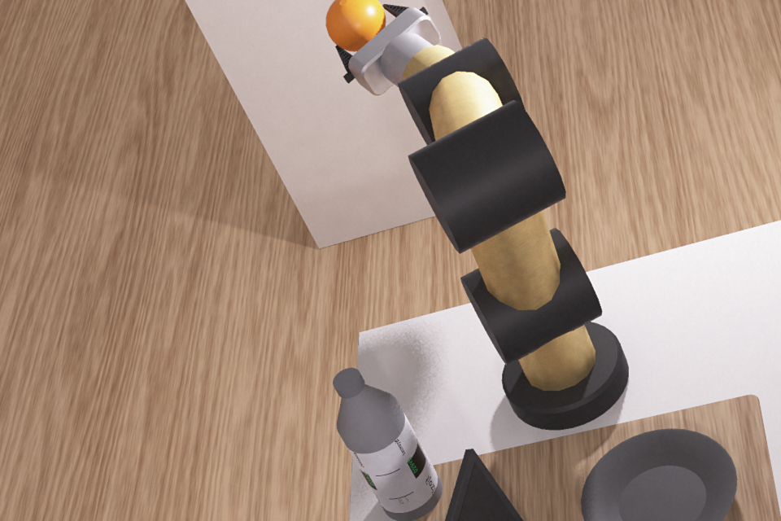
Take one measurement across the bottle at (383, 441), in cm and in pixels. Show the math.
Real size ≈ 6.8 cm
Edge pixels: (353, 459), (411, 426)
Apparent size = √((411 - 353)² + (459 - 426)²) = 67 px
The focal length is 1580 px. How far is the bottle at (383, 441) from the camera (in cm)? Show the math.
Distance from the camera = focal length × real size / apparent size = 1580 × 6.8 / 67 = 160.4 cm
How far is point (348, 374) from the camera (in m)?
1.59
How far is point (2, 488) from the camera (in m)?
2.96
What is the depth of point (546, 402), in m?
1.68
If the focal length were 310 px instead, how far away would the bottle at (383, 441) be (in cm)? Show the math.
Distance from the camera = focal length × real size / apparent size = 310 × 6.8 / 67 = 31.5 cm
